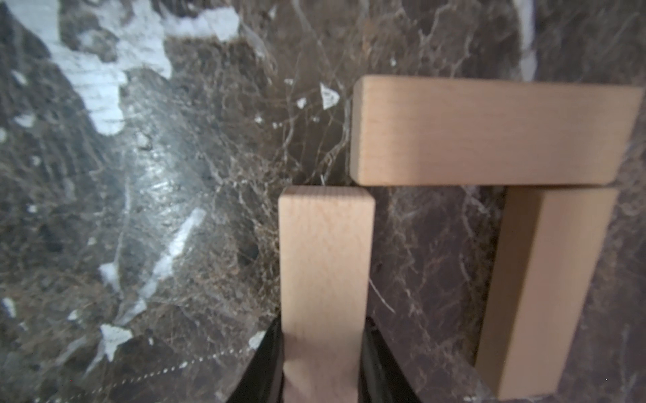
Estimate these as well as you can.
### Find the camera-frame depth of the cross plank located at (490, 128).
The cross plank located at (490, 128) sits about 6.8 centimetres away.

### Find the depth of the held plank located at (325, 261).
The held plank located at (325, 261) sits about 7.2 centimetres away.

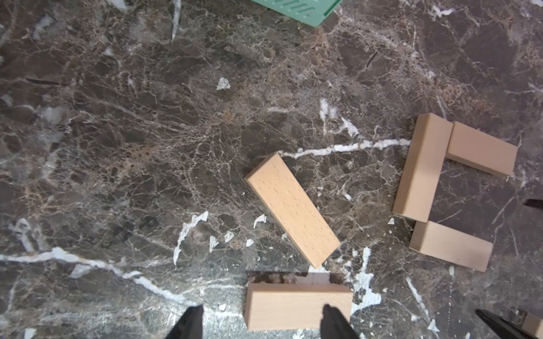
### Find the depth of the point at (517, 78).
The point at (517, 78) sits about 28.2 centimetres away.

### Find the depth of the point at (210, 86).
The point at (210, 86) sits about 18.5 centimetres away.

